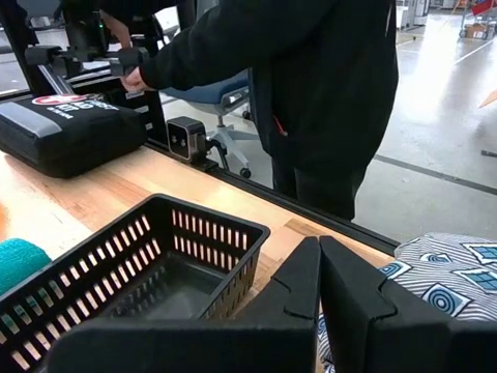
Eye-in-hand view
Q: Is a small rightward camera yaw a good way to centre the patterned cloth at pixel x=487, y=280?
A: Yes.
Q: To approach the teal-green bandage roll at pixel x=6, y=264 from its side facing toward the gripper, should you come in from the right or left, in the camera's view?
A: Right.
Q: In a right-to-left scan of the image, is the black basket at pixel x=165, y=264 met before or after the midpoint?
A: After.
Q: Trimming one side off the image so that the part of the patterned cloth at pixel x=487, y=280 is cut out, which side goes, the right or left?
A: Right.
